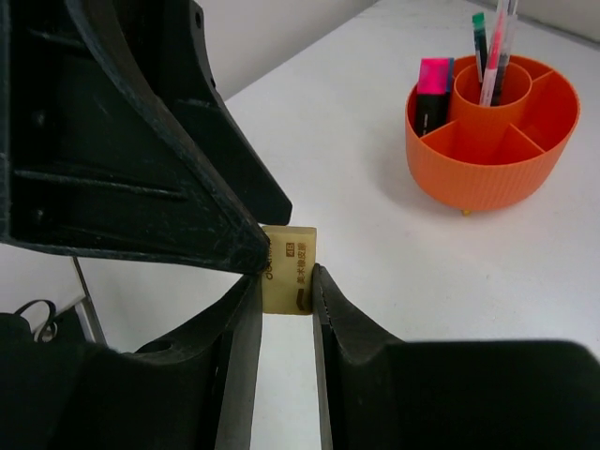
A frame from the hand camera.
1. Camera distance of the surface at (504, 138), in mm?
About 328 mm
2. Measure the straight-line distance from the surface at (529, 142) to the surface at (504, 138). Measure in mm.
About 24 mm
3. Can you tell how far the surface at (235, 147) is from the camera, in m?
About 0.184 m
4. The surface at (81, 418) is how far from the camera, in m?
About 0.034 m
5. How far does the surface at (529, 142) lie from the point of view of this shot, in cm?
About 30.8 cm
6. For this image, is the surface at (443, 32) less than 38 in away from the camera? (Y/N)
Y
